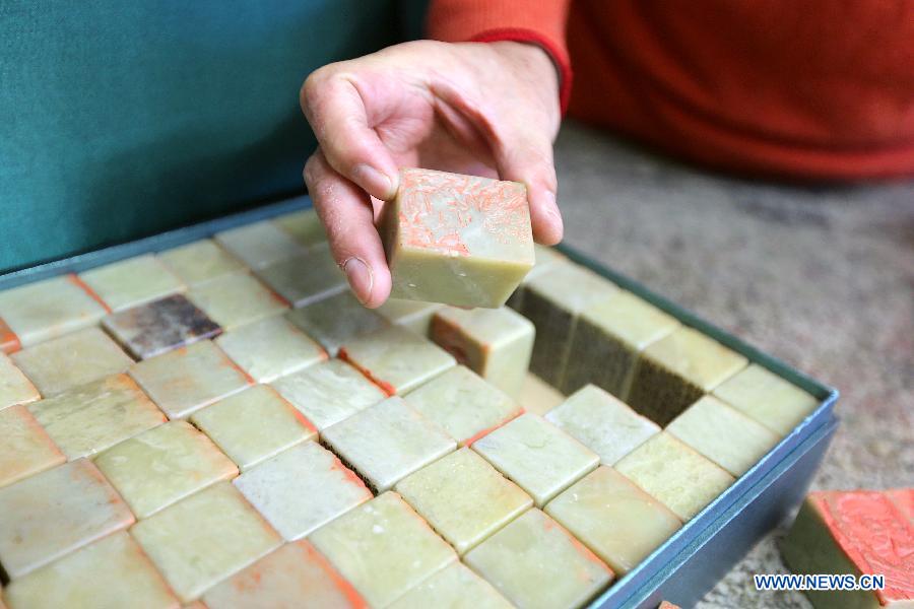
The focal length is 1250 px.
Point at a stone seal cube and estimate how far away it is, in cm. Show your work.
Position in the image: (457, 238)
Edge pixels: (382, 225), (532, 252)
Apparent size = sqrt((532 - 382)^2 + (252 - 225)^2) = 152 px
True size: about 5.3 cm
Depth = focal length * true size / apparent size = 1250 * 5.3 / 152 = 43.6 cm
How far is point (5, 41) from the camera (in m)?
0.449
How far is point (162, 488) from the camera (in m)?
0.407
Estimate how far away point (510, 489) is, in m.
0.424
